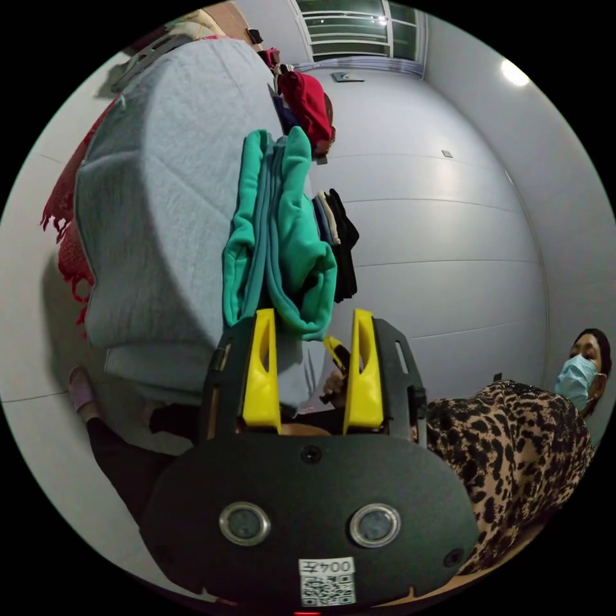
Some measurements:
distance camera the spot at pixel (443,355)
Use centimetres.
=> 109.0 centimetres from the camera.
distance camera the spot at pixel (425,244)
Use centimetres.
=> Around 109.4 centimetres.
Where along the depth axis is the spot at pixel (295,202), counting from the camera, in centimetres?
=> It's 17.1 centimetres away.
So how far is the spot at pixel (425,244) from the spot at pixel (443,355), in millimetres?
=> The distance is about 812 millimetres.
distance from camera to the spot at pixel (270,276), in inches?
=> About 6.1 inches.
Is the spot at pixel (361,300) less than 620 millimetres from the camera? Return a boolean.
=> False
